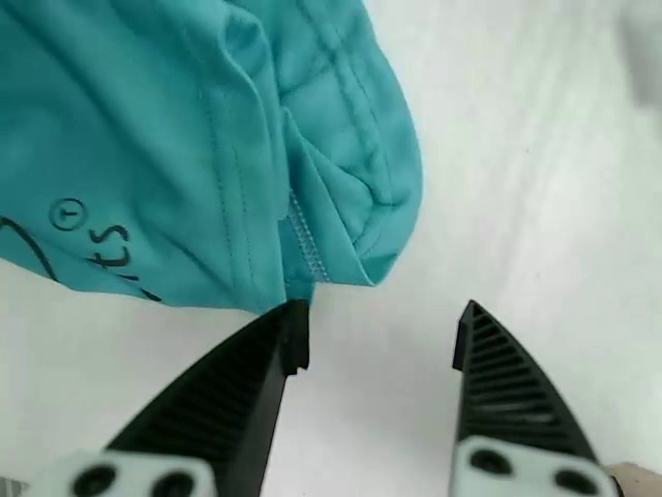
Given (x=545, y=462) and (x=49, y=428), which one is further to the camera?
(x=49, y=428)

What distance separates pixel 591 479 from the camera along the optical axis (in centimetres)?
7.1

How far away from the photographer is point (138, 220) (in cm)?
15.6

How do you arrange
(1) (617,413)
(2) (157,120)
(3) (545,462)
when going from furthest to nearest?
(1) (617,413)
(2) (157,120)
(3) (545,462)

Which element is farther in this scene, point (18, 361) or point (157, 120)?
point (18, 361)

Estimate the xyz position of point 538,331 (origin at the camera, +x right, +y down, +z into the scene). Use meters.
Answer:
(0.079, 0.032, 0.180)

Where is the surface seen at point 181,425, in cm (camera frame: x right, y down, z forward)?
(-2.7, 3.2, 8.6)

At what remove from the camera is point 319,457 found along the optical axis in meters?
0.21

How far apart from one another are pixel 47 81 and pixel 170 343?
10.8 centimetres

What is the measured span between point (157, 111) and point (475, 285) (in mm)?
126

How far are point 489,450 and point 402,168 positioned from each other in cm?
10.6

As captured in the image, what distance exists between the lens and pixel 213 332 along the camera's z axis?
0.638 ft

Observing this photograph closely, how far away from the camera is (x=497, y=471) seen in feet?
0.24

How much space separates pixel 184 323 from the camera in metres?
0.19

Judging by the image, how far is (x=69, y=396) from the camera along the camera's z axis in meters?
0.21

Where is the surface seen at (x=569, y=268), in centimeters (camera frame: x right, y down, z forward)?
(8.7, 0.8, 17.2)

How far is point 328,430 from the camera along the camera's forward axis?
0.20 metres

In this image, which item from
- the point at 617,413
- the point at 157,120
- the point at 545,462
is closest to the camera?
the point at 545,462

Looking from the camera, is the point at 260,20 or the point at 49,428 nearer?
the point at 260,20

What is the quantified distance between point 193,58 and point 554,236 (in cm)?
13.4

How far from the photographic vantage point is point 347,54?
153mm

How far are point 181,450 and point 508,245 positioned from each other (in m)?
0.13

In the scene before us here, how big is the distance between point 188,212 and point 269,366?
0.215 feet
